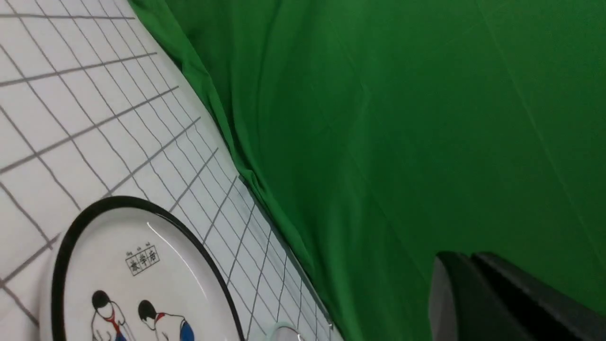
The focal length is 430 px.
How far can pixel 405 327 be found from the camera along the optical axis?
74.1cm

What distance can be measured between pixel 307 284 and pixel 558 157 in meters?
0.435

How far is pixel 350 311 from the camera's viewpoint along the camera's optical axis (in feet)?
2.379

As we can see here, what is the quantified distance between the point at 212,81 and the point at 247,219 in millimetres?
213

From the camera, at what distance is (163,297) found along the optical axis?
1.002ft

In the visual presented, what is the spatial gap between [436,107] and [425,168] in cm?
9.4

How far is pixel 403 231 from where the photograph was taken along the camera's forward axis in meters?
0.694

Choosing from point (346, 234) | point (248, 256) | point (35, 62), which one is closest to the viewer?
point (35, 62)

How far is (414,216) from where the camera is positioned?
0.687 meters

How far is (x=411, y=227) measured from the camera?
69.2cm

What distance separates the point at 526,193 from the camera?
2.235ft

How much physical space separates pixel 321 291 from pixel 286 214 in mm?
145

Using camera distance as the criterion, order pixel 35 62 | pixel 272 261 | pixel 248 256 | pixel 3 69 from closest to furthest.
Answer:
pixel 3 69 < pixel 35 62 < pixel 248 256 < pixel 272 261

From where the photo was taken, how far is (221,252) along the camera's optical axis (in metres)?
0.444

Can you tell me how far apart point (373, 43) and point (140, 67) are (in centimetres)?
32.1

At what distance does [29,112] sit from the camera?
0.279 m

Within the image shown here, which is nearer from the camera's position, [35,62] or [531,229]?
[35,62]

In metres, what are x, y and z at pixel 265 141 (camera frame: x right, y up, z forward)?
(-0.058, 0.052, 0.647)

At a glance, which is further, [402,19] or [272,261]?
[402,19]

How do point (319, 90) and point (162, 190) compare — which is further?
point (319, 90)

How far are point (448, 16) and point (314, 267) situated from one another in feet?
1.404

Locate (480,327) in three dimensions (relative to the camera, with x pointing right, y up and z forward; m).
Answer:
(0.035, -0.030, 0.085)

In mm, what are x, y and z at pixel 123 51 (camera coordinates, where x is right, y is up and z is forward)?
(-192, 132, 457)
